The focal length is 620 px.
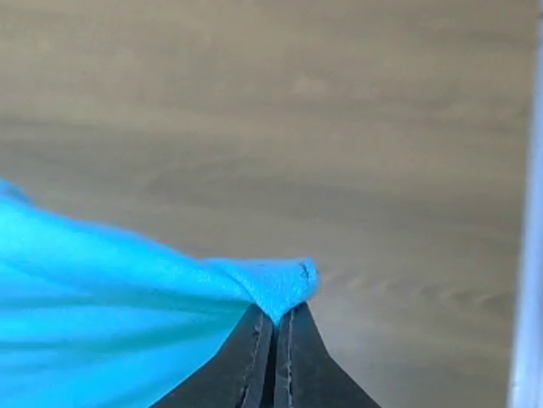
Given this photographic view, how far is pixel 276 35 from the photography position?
1.845 feet

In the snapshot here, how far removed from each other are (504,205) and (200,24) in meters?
0.308

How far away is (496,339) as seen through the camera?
483mm

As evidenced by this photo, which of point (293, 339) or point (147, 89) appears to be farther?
point (147, 89)

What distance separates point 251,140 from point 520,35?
269mm

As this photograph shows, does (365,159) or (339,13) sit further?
(339,13)

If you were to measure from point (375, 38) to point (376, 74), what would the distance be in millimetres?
36

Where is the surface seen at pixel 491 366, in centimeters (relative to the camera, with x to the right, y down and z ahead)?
(17.4, 12.8, 47.6)

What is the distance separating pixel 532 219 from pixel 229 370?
470 millimetres

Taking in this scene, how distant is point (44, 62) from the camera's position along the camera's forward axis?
550mm

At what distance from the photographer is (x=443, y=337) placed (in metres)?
0.483

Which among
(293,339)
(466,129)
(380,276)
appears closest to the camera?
(293,339)

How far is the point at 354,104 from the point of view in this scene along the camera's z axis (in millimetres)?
543

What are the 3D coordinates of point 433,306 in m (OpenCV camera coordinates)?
(0.130, 0.082, 0.490)

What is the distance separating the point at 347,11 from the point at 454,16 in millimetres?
99

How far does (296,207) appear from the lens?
20.23 inches

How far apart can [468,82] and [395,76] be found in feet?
0.214

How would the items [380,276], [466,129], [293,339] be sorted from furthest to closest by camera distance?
[466,129] → [380,276] → [293,339]

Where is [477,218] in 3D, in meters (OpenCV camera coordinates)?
(0.173, 0.012, 0.514)

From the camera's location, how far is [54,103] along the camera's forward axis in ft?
1.766

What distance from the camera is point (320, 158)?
20.77 inches

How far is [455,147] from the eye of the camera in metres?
0.533

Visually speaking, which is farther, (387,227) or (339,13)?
(339,13)
